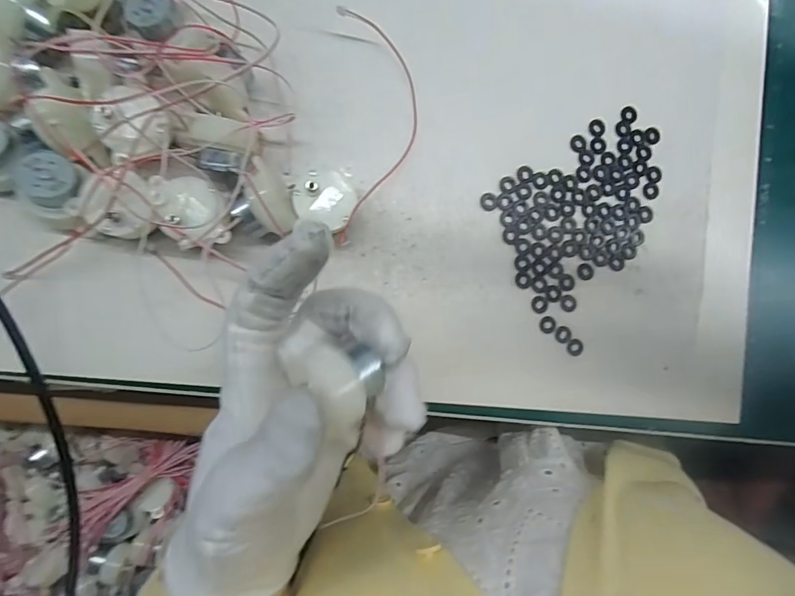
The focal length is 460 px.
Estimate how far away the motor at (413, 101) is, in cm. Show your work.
Edges: (348, 8), (344, 244)
Physical size ≈ 13.0 cm
Apparent size = √((348 - 344)² + (244 - 8)²) = 236 px
Depth = focal length · physical size / apparent size = 460 · 13.0 / 236 = 25.3 cm
